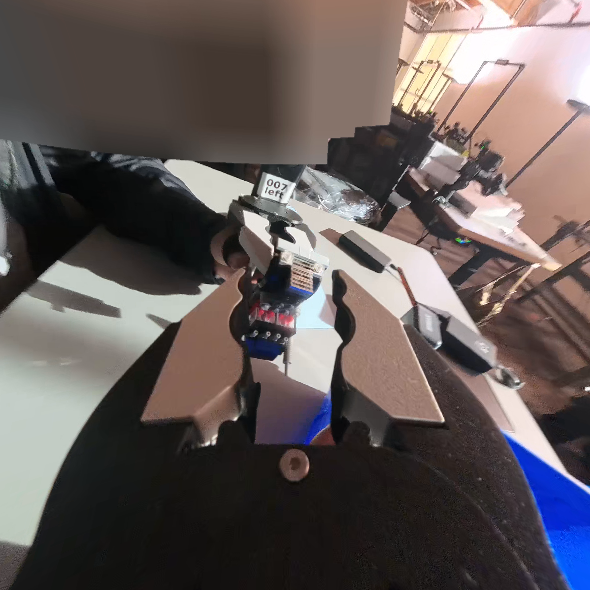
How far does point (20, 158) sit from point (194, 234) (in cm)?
18.0

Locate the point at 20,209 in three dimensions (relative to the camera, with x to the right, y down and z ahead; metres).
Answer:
(-0.312, -0.097, 0.281)

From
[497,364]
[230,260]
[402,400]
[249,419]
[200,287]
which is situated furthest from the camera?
[497,364]

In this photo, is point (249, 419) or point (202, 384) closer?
point (202, 384)

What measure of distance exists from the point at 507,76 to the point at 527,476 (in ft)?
16.91

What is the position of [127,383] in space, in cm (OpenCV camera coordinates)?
(-4.7, 2.5, 7.0)

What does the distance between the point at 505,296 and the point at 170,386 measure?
1.94m

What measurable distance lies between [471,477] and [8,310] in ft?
1.24

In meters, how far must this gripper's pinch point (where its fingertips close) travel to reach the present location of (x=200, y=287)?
0.24

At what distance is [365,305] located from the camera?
0.10m

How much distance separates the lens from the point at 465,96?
3942 mm

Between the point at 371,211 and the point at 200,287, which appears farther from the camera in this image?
the point at 371,211

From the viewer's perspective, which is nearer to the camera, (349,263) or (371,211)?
(349,263)

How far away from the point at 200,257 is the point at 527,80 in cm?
584.6

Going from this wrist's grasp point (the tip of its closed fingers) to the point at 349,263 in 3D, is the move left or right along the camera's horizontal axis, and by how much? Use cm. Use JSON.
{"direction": "right", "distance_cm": 12.5}

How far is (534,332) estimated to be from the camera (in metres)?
2.68

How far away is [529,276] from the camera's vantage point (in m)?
3.07

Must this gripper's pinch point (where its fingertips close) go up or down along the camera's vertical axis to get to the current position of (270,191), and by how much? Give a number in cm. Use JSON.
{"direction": "up", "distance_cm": 10.7}

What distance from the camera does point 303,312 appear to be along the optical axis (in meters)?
0.40

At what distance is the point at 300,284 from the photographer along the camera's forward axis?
0.515 ft

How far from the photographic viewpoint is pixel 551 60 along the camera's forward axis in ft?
11.41

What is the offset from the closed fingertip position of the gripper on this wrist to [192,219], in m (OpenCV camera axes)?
(-0.135, -0.086, 0.176)

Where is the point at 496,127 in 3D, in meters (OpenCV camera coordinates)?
(3.222, -2.682, 3.960)

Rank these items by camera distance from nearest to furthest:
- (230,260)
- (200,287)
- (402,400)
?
1. (402,400)
2. (230,260)
3. (200,287)

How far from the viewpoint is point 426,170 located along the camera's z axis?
1177 millimetres

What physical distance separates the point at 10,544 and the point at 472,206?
170.0 centimetres

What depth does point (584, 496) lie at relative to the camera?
0.782ft
